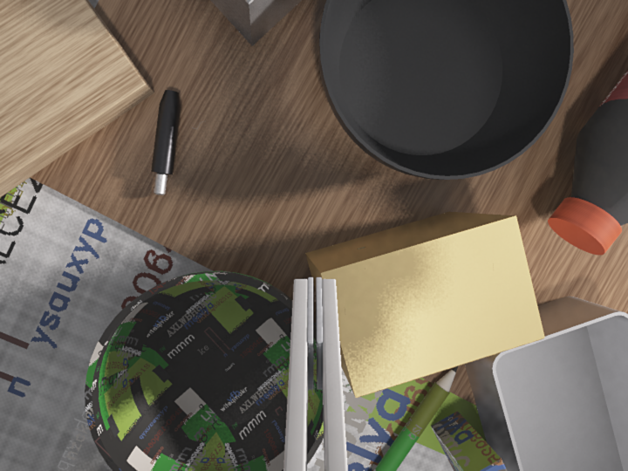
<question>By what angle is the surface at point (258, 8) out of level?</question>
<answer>Around 90 degrees.</answer>
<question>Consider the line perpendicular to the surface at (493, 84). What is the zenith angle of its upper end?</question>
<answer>Around 0 degrees.</answer>
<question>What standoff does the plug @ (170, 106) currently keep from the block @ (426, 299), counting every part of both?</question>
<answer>Around 78 millimetres.</answer>
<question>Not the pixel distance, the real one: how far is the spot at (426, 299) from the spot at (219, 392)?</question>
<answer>Around 127 millimetres.</answer>
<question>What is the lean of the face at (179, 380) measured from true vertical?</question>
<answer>Around 90 degrees.</answer>
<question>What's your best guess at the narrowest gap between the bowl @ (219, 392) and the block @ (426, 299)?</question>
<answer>Around 5 millimetres.</answer>
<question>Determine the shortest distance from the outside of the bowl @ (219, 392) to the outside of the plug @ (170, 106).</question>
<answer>Around 45 millimetres.</answer>
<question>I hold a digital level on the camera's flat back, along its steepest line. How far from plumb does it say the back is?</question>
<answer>Around 83 degrees.</answer>
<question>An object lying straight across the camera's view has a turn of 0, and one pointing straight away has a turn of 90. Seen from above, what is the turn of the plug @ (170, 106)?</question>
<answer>Around 82 degrees.</answer>
